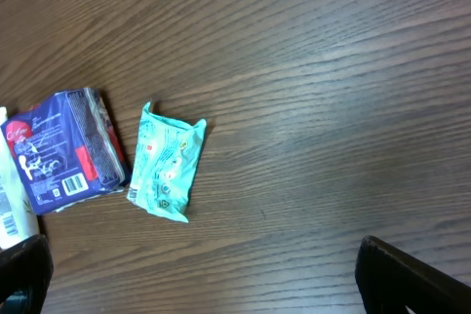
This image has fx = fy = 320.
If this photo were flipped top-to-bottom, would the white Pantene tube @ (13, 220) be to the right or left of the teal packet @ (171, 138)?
left

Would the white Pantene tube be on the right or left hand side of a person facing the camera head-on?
right

